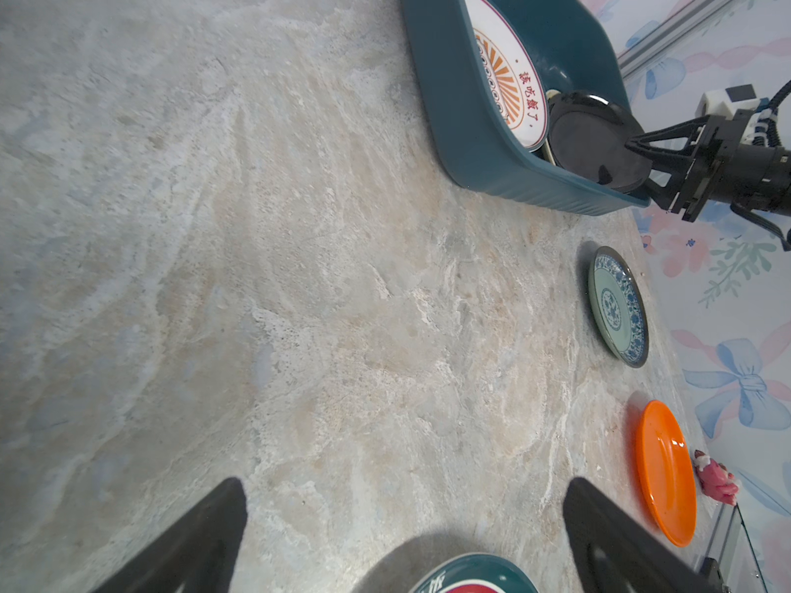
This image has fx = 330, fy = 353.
Up/down to aim the fingers at the blue-green patterned plate at <473, 573> (camera frame) ... Down
L/R of the blue-green patterned plate at <473, 573> w.r.t. gripper ... Right
the blue-green patterned plate at <473, 573> approach depth from the jaw tips ... 45 millimetres
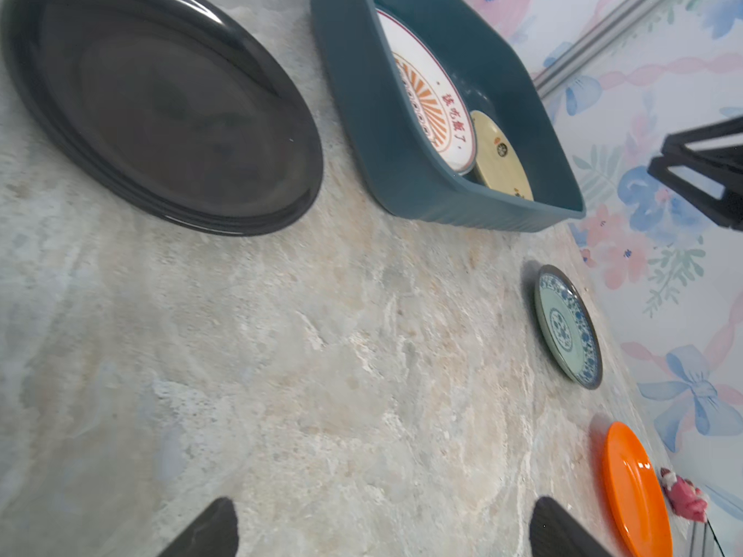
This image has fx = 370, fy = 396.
Up/down to aim the fingers at the black plate at <161, 98> (camera frame) ... Up
L/R of the black plate at <161, 98> w.r.t. gripper ... Left
the black plate at <161, 98> approach depth from the jaw tips ... 163 millimetres
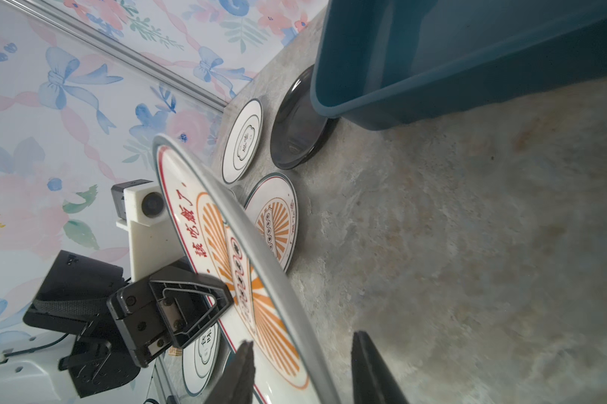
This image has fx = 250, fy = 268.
Up/down to aim the fingers at the teal bin at <424, 52> (camera frame) ... Up
L/R of the teal bin at <424, 52> w.r.t. gripper ... Right
the teal bin at <424, 52> approach depth from the jaw tips ... 215 millimetres
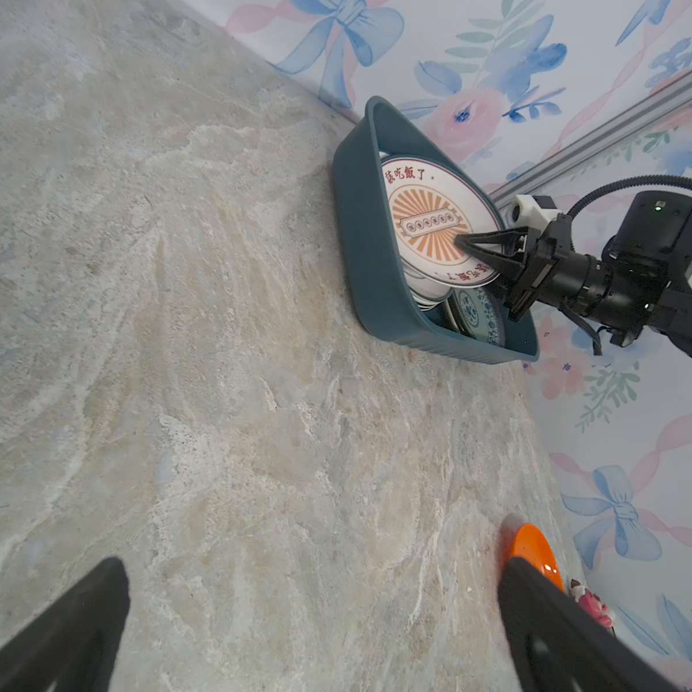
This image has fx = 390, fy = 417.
L/R of the dark teal plastic bin at <390, 315> w.r.t. gripper ... Right
the dark teal plastic bin at <390, 315> approach depth from the jaw tips ... 269 millimetres
